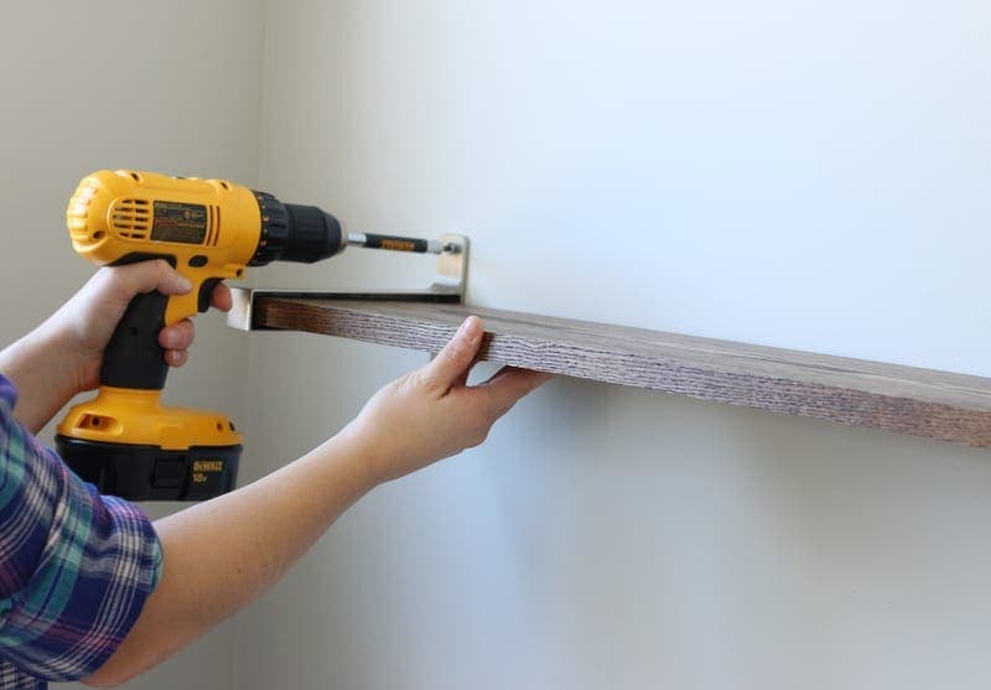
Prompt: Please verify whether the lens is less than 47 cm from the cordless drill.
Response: No.

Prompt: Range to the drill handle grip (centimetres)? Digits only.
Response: 116.2

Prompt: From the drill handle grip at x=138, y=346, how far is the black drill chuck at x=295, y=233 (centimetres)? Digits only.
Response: 14.1

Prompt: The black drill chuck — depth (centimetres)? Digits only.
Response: 118.0

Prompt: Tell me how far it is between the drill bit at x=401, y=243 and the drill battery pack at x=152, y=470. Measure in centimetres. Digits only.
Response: 27.1

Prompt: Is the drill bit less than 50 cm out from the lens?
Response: No.

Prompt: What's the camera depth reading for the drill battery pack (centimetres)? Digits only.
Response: 113.4

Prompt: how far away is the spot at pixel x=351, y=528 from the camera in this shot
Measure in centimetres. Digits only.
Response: 146.8

